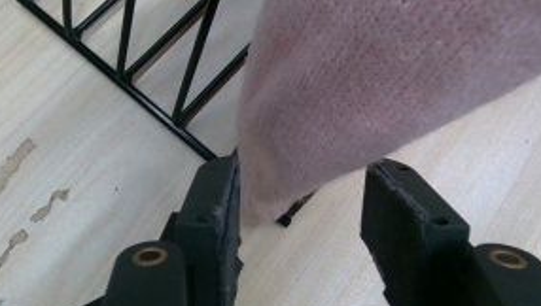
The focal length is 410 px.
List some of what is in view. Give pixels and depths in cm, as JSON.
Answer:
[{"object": "sock", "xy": [394, 59], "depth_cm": 6.7}]

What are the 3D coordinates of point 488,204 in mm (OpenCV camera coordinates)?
(101, 24, 189)

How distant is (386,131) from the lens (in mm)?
78

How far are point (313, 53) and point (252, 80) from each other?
0.079 ft

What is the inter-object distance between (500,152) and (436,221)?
0.15 metres

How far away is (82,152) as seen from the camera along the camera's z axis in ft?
0.58

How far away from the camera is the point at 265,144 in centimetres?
9.9

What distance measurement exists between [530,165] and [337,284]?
0.11 metres

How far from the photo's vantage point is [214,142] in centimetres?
18.4

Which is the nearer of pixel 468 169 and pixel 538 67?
pixel 538 67

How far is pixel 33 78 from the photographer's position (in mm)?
183

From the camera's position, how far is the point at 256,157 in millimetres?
88

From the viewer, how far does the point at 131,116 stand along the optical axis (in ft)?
0.60

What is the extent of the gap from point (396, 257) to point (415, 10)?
4.9 centimetres

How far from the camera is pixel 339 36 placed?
0.232ft

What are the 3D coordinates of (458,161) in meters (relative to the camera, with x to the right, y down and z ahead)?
(0.088, 0.004, 0.193)

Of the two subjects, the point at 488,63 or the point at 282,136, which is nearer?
the point at 488,63
